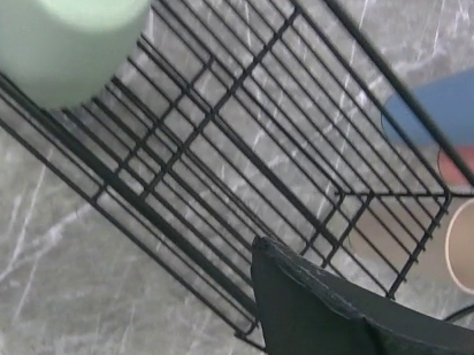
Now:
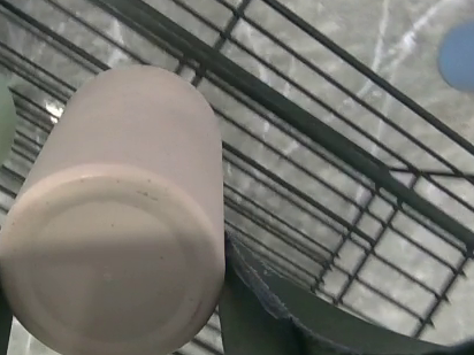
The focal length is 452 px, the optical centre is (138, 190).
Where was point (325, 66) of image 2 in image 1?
[303, 102]
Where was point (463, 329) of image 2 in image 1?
hidden
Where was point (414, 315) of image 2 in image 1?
hidden
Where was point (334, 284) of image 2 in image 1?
hidden
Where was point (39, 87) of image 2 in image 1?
hidden
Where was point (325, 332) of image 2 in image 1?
on the gripper
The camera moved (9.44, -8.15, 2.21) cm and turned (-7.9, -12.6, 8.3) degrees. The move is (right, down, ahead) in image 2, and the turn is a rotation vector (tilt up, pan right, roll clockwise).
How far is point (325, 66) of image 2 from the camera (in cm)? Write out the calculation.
Match in image 1: (303, 102)
Lens distortion: small
Without the rotation = (303, 102) rotated by (7.9, 12.6, -8.3) degrees = (416, -14)
Disparity in x = 416 − 325 = 91 px
Pixels from centre = 416 − 138 = 278 px
Depth = (focal length × move right − pixels from centre × move ahead) / disparity = (452 × 9.44 − 278 × 2.21) / 91 = (4266.88 − 614.38) / 91 = 3652.5 / 91 = 40.1 cm
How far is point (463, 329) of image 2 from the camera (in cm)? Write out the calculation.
Match in image 1: hidden, so can't triangulate
Depth ≈ 44.8 cm
